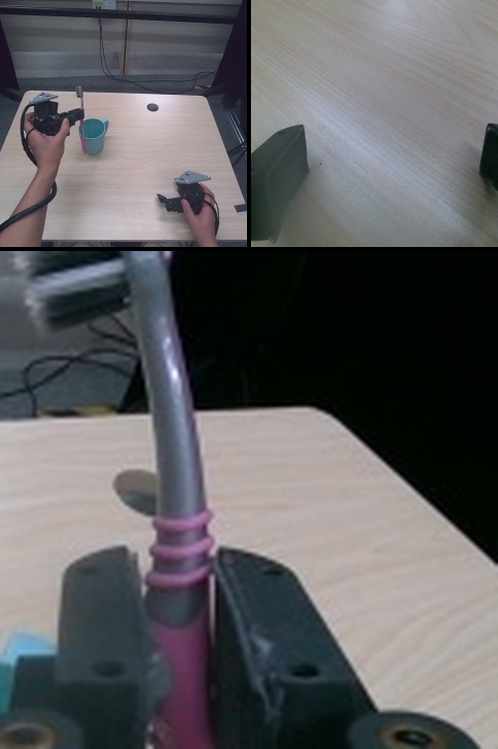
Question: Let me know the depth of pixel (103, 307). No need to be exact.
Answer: 99 mm

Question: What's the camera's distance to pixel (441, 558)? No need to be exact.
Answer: 605 mm

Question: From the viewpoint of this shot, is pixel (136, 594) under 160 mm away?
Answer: yep

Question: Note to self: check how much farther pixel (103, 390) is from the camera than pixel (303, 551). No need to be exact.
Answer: 1501 mm

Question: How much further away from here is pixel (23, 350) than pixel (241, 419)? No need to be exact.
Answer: 1373 mm

